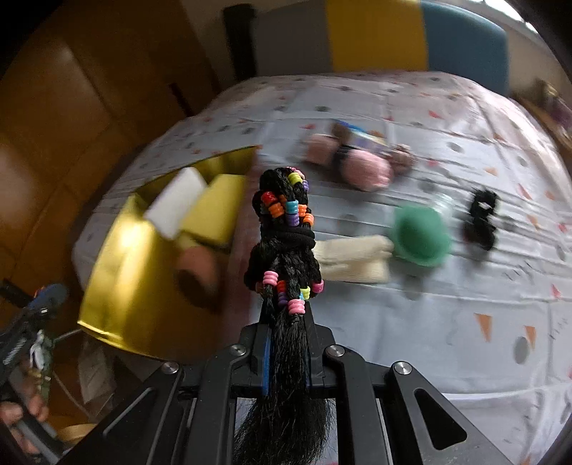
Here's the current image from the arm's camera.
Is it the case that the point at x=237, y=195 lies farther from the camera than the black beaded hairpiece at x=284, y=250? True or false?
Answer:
true
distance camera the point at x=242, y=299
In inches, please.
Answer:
The range from the camera to the point at x=242, y=299 is 7.6 in.
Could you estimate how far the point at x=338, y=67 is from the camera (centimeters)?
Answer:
The camera is separated from the point at x=338, y=67 by 64.3 cm.
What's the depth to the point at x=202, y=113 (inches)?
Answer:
The point at x=202, y=113 is at a depth of 26.2 in.
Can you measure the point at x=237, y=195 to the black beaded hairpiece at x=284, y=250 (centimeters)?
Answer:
Between the point at x=237, y=195 and the black beaded hairpiece at x=284, y=250, the distance is 17.3 cm.
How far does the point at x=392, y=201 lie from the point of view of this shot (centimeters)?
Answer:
Seen from the camera, the point at x=392, y=201 lies at a depth of 24.5 cm.
